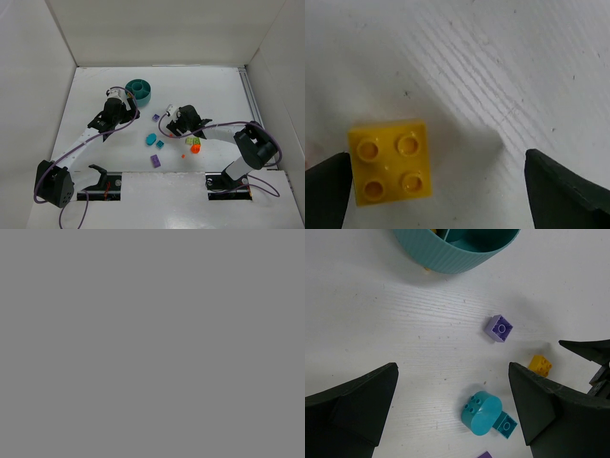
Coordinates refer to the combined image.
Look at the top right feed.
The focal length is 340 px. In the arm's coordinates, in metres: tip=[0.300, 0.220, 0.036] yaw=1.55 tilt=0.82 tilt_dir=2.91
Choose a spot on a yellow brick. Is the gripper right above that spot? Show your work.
Yellow brick: pixel (388, 161)
Spot straight below the gripper: (433, 153)
Offset right in the image ≈ -0.021 m
Offset up in the image ≈ 0.002 m
Image right, in the arm's axes = (cos(yaw), sin(yaw)) = (cos(1.55), sin(1.55)) = (0.021, 1.000)
Image up, in the arm's axes = (-sin(yaw), cos(yaw)) = (-1.000, 0.021)
Move = offset right × image right + offset up × image up = -0.021 × (0.021, 1.000) + 0.002 × (-1.000, 0.021) = (-0.002, -0.021) m
New position = tip + move = (0.300, 0.220) + (-0.002, -0.021) = (0.298, 0.199) m
Distance to move = √((-0.002)² + (-0.021)²) = 0.021 m
Lined up (within 0.02 m)? 0.021 ≥ 0.02, so no
